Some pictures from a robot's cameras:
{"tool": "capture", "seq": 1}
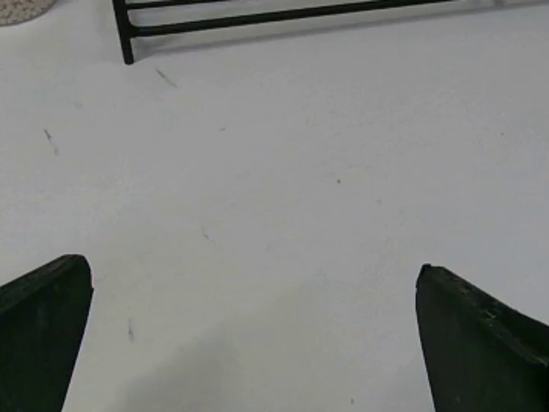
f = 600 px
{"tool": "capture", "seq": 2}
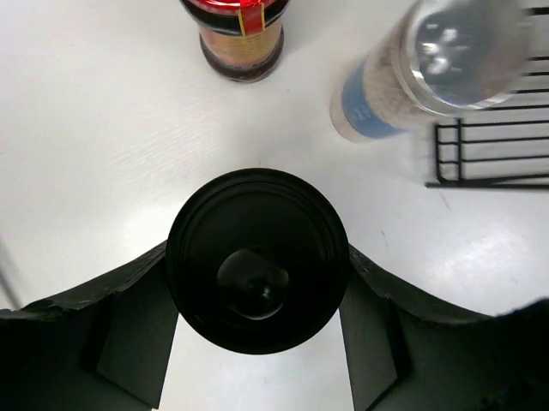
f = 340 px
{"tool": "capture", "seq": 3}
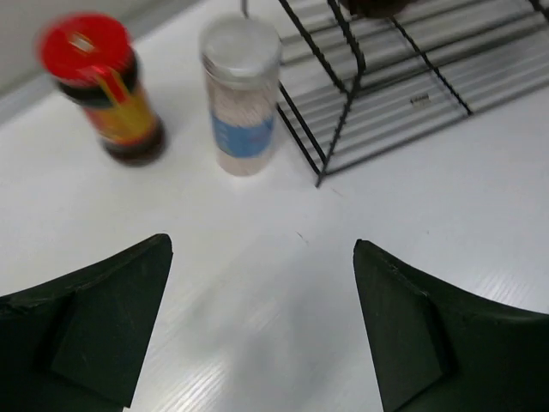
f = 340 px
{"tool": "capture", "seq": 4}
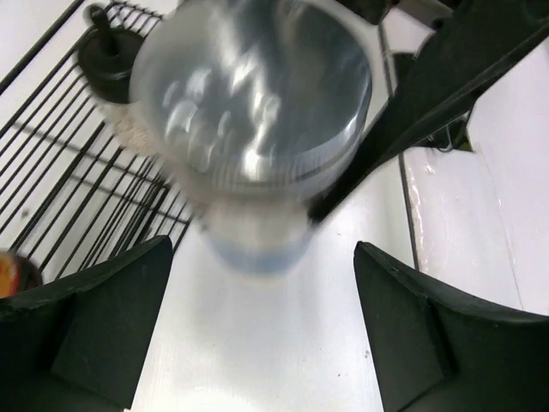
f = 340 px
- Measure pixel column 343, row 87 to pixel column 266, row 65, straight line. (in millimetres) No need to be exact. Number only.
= 19
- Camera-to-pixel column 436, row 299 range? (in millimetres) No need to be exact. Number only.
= 82
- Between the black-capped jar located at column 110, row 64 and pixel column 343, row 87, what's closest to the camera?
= pixel column 343, row 87
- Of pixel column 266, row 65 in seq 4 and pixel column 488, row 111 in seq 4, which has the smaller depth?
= pixel column 266, row 65 in seq 4
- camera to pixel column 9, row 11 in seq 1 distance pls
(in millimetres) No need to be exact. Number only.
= 312
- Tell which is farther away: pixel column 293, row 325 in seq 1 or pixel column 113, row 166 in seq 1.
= pixel column 113, row 166 in seq 1
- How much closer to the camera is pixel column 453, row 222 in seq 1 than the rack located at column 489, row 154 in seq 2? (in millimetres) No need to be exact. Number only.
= 41
